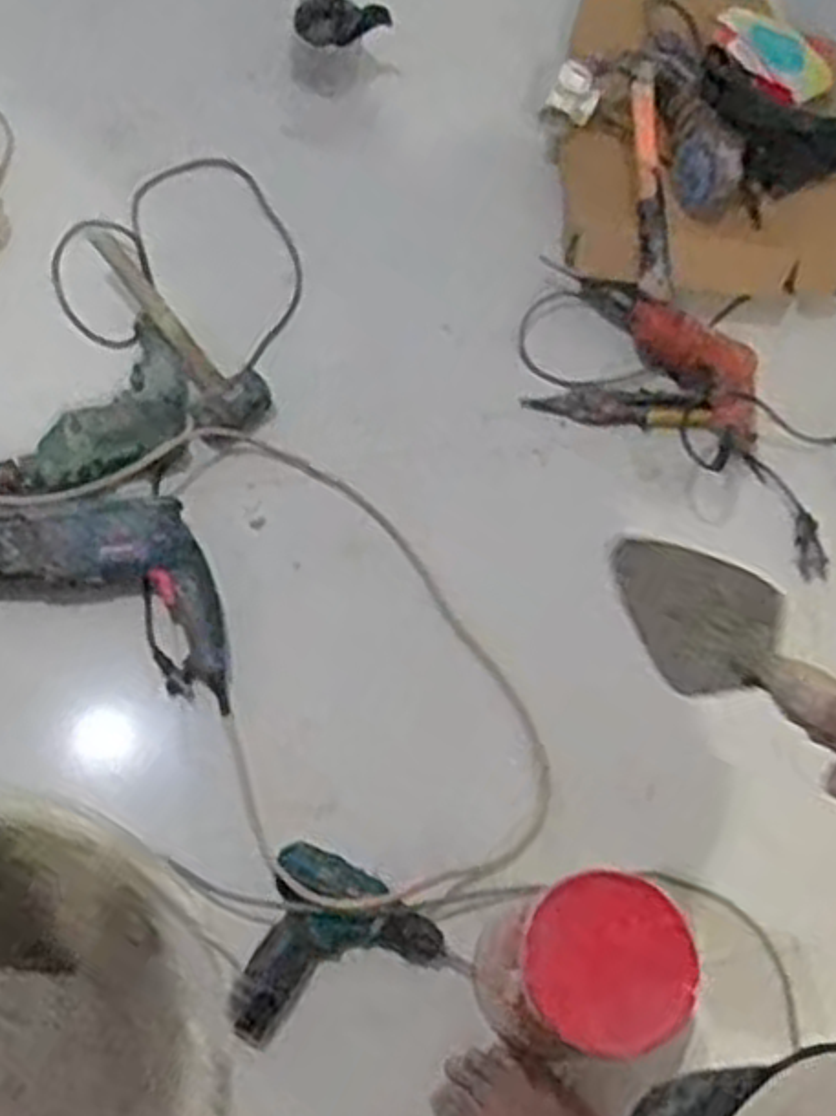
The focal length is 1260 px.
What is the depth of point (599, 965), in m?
1.11
